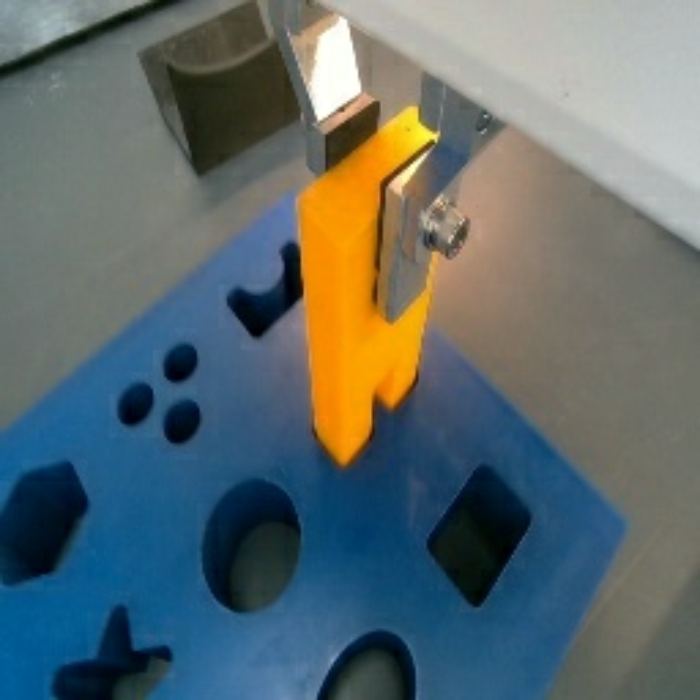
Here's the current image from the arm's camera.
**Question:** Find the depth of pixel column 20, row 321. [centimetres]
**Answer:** 30.3

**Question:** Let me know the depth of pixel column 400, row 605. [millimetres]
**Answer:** 172

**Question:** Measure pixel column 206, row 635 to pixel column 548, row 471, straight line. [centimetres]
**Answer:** 15.6

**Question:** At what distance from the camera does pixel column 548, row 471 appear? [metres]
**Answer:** 0.193

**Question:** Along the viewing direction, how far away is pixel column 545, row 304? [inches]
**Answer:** 11.5

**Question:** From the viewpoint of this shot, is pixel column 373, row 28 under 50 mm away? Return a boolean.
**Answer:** false

